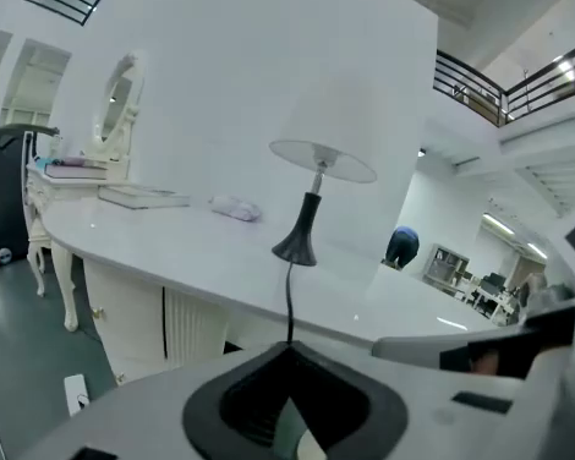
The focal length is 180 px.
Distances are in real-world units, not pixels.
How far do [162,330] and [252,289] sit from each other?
0.818 ft

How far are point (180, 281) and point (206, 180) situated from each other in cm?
68.4

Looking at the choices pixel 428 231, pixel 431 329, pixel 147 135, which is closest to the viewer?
pixel 431 329

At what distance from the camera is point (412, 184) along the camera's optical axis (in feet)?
9.72

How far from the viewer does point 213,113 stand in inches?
28.42

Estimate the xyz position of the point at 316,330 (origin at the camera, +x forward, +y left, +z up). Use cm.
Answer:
(17.5, -3.1, -10.5)

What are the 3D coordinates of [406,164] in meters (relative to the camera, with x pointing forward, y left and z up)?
(0.615, -0.440, 0.251)

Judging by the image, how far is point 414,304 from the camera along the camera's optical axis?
312 mm

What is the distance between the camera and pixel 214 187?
2.478ft

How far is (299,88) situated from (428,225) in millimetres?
3446

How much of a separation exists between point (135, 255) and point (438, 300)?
0.64 metres

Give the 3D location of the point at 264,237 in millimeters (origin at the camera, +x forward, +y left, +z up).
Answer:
(473, 58, -20)

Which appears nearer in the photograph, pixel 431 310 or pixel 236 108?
pixel 431 310

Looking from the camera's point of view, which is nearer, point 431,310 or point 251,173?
point 431,310

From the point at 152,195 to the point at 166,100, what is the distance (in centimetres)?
69.2

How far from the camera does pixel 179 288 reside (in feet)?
0.58

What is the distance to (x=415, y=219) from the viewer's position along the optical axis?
9.851 feet

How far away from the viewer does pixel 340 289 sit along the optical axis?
0.28 meters

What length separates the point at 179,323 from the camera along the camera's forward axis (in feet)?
1.01

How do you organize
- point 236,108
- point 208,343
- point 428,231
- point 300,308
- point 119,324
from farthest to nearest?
point 428,231 → point 236,108 → point 208,343 → point 119,324 → point 300,308

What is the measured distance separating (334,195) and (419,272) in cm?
345.1

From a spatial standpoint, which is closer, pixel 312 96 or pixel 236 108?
pixel 312 96

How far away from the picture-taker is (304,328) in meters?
0.17
